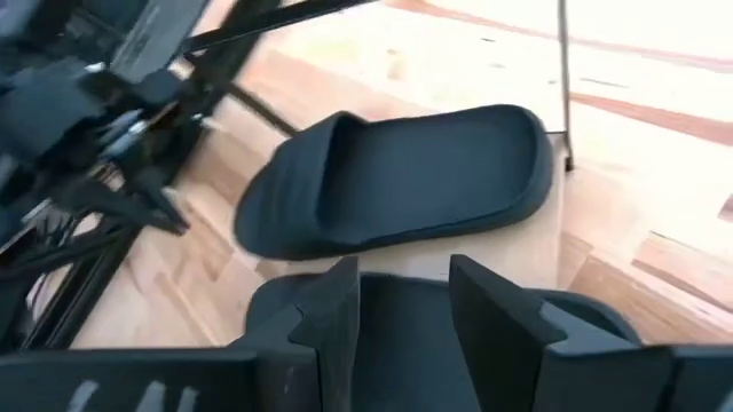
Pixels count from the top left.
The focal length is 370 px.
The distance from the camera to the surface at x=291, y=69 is forty-five centimetres.
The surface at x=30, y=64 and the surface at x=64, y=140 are five centimetres apart.
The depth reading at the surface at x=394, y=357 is twenty-two centimetres.
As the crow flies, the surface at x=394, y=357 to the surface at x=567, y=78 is twenty-four centimetres.
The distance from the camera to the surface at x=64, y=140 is twenty-five centimetres.
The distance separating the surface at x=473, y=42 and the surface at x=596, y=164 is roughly sixteen centimetres.
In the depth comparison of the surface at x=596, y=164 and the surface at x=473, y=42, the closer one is the surface at x=596, y=164.
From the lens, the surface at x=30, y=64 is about twenty-four centimetres away.
